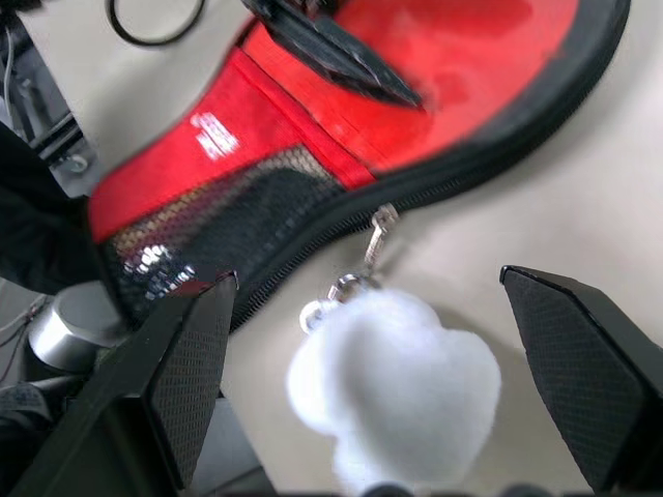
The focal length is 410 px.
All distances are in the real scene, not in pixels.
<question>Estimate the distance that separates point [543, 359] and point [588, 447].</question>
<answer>0.019 m</answer>
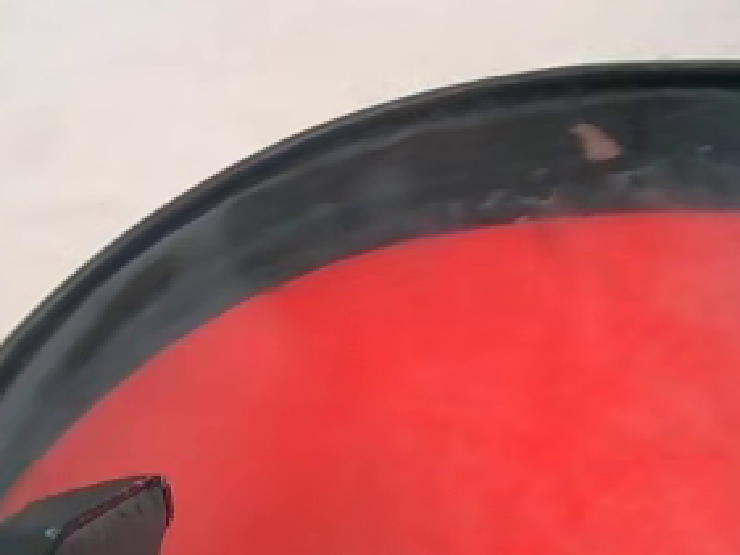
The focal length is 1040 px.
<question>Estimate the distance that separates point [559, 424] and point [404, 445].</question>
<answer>0.019 m</answer>
